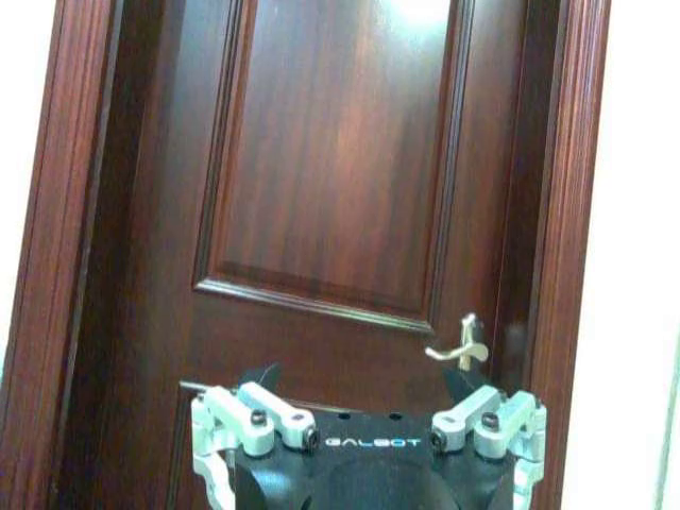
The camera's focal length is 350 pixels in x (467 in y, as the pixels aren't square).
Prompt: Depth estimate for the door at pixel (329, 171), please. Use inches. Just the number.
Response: 24.7

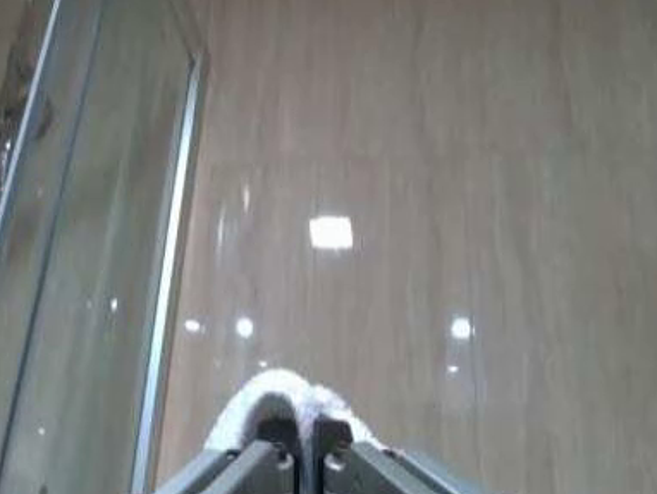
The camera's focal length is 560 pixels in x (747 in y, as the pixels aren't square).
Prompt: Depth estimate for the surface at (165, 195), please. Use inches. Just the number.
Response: 44.7

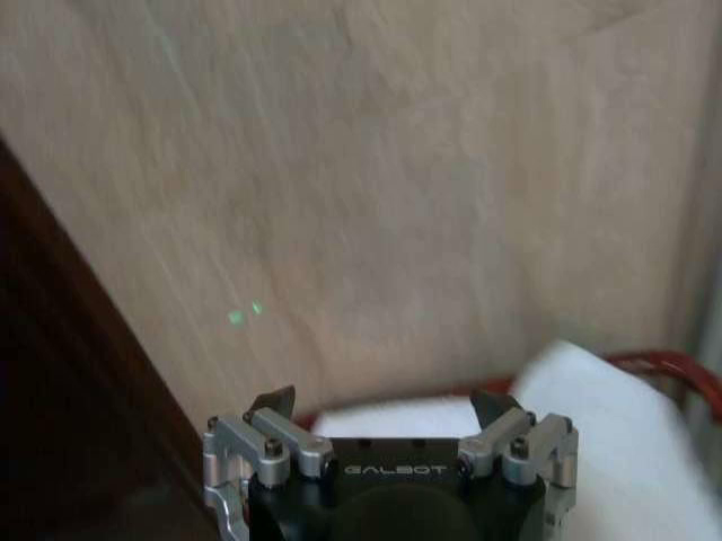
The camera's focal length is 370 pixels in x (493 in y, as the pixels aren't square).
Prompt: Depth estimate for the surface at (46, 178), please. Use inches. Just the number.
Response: 16.2

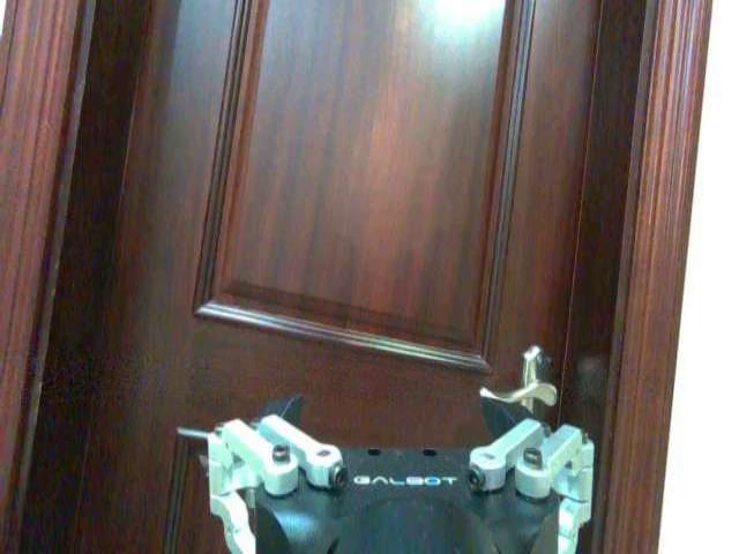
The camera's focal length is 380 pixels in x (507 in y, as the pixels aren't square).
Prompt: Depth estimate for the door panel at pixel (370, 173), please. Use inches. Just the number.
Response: 21.9

